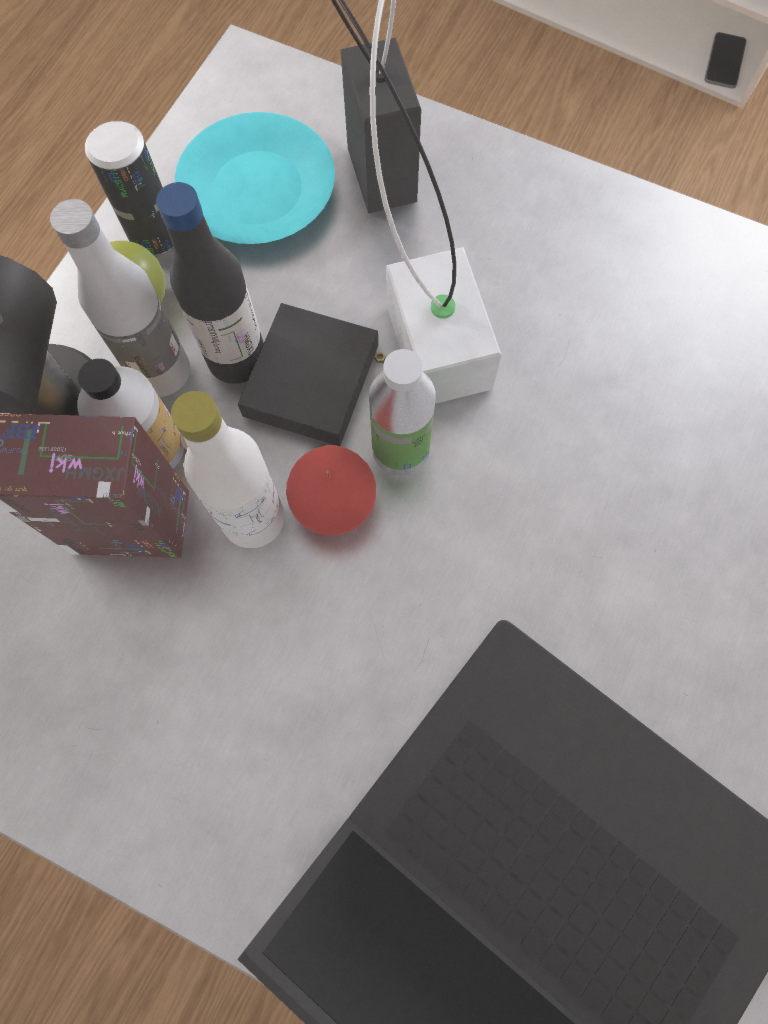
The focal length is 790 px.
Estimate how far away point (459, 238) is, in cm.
83.5
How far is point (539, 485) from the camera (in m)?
0.75
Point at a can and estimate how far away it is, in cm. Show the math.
Pixel: (129, 183)
Endpoints: (103, 124), (166, 250)
Apparent span = sqrt((166 - 103)**2 + (250 - 124)**2) = 141 px
True span ~ 13.3 cm
Depth = focal length * true span / apparent span = 790 * 13.3 / 141 = 74.5 cm
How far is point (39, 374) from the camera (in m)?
0.64
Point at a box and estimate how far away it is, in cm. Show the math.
Pixel: (309, 374)
Endpoints: (287, 430), (329, 317)
Apparent span = sqrt((329 - 287)**2 + (430 - 317)**2) = 121 px
True span ~ 12.0 cm
Depth = focal length * true span / apparent span = 790 * 12.0 / 121 = 78.3 cm
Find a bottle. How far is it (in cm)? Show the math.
Pixel: (401, 414)
Endpoints: (370, 412), (433, 412)
Apparent span = 433 - 370 = 63 px
True span ~ 5.1 cm
Depth = focal length * true span / apparent span = 790 * 5.1 / 63 = 64.0 cm
